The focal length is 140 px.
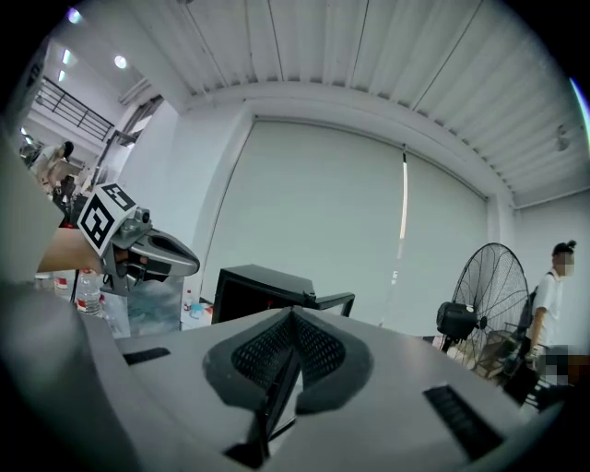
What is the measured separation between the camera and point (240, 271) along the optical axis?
0.564 meters

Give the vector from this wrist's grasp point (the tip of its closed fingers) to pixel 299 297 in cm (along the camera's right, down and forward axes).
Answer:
(1.8, 16.4, 36.8)

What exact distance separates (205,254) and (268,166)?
100.3 cm

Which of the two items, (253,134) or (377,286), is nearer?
(377,286)

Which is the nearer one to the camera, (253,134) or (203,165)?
(203,165)

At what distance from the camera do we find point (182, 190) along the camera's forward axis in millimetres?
1049

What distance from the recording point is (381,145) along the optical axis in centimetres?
113.7

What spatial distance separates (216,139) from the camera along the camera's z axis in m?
1.074

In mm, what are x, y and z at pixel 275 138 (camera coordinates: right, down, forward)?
(-208, -975, 1208)

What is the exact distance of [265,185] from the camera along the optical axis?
117.5 centimetres

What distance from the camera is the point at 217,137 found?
1.076 metres

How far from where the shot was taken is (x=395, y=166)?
1.115 m

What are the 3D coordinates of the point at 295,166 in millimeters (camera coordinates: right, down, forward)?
(-6, -632, 1170)

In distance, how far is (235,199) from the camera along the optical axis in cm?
118.9

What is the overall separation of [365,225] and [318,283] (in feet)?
2.041

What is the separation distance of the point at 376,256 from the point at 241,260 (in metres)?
1.155

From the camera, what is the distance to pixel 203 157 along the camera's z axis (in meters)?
1.064

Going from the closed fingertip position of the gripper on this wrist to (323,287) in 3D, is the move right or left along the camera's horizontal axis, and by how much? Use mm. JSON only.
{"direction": "right", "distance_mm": 226}

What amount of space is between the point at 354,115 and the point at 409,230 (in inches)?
47.41

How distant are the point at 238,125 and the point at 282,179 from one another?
731 mm

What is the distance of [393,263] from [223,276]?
1.264 m

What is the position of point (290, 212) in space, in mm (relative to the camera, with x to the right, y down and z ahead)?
(-43, -201, 1142)

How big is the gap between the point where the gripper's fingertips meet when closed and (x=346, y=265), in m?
1.077

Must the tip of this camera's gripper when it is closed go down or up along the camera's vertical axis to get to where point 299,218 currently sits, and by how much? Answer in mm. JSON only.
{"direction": "up", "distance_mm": 207}
